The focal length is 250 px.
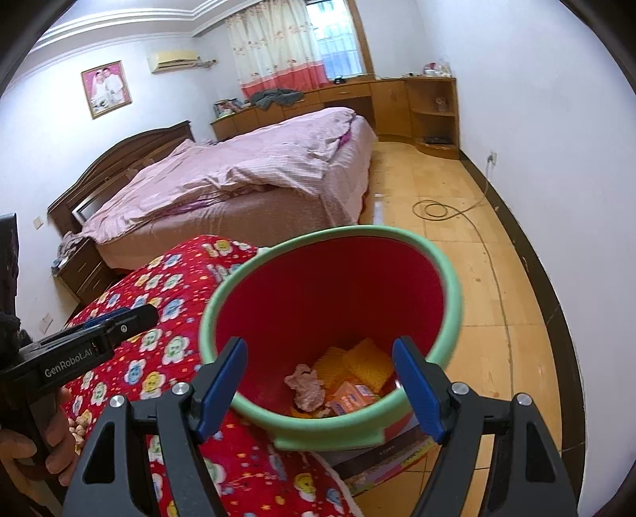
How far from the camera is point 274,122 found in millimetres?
2699

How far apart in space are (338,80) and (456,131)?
165.8 centimetres

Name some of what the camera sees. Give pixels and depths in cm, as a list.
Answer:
- pink crumpled scrap (305, 385): 35.3 cm
- orange packet (350, 397): 31.2 cm
- red flowered quilt (159, 285): 34.0 cm

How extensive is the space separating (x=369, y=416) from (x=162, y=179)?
7.389 feet

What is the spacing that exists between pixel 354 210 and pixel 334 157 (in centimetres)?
24.4

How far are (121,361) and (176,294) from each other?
0.130m

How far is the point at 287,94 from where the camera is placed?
7.954 ft

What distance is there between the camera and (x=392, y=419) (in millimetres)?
134

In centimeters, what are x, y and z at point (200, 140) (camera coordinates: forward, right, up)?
(273.0, -164.8, 189.8)

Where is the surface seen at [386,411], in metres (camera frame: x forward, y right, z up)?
(0.130, 0.042, -0.083)

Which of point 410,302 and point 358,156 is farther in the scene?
point 358,156

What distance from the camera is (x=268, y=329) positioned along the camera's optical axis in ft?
1.046

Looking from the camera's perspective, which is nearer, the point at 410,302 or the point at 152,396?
the point at 152,396

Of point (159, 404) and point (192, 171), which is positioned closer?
point (159, 404)

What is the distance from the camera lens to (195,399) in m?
0.068

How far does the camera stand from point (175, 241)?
1.000 meters

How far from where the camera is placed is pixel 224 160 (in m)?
1.234

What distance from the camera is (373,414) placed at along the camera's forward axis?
0.130 metres
